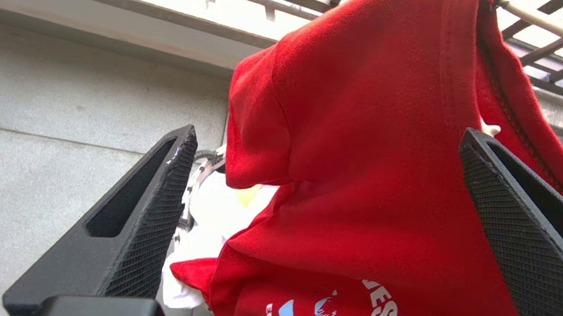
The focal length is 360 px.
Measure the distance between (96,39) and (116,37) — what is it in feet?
0.176

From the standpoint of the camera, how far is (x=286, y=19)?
0.766 meters

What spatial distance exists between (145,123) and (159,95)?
0.074 meters

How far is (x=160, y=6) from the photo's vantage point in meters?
0.638

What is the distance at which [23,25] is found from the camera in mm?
778

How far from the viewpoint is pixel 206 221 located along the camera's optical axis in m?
0.581

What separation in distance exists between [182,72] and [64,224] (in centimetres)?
42.7

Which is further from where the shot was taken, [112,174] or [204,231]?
[112,174]

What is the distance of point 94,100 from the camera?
0.818 metres

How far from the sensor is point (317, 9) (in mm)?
751

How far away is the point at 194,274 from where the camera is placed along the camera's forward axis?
537 millimetres

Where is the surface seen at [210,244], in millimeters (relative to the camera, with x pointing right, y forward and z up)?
(-109, 561, -135)

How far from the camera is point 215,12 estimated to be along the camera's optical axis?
0.684 m

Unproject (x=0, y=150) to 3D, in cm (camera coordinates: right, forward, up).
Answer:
(-58.4, 76.3, 1.6)

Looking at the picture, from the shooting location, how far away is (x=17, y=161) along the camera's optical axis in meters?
0.769

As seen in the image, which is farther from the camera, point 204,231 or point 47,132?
point 47,132

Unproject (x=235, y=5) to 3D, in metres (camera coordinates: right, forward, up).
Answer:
(-0.092, 0.710, 0.305)

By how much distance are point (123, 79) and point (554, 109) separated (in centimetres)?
121.5

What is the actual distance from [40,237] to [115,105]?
0.319m

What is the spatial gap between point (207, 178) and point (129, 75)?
0.398 m
